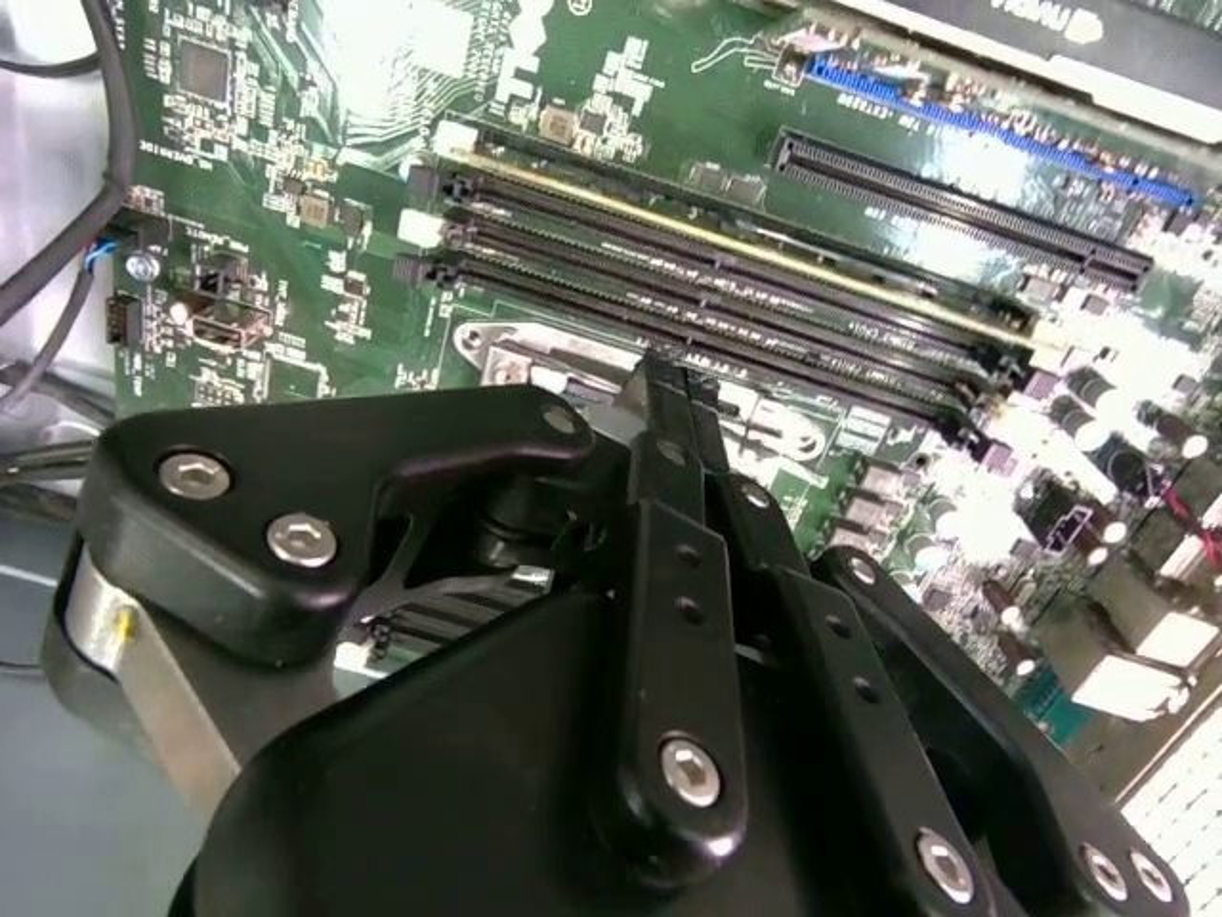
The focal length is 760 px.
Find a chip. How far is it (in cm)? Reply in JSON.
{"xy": [201, 65], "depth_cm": 17.3}
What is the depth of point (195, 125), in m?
0.18
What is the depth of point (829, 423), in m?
0.20
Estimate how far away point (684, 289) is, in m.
0.18
